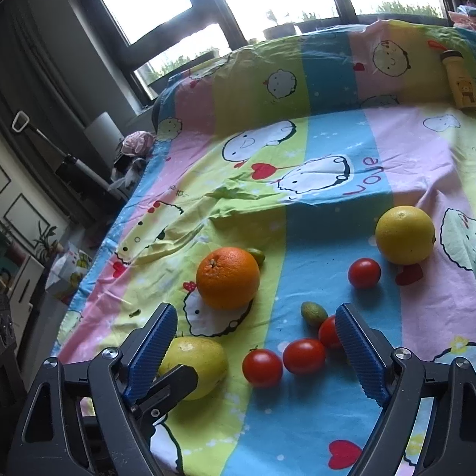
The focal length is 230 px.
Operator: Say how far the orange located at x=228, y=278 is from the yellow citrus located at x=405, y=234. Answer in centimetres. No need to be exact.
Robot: My estimate is 16 centimetres.
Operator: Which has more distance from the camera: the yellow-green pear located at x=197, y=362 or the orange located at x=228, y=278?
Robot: I'd go with the orange.
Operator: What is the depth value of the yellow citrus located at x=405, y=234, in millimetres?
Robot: About 163 millimetres from the camera.
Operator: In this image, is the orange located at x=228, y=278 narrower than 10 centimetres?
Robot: yep
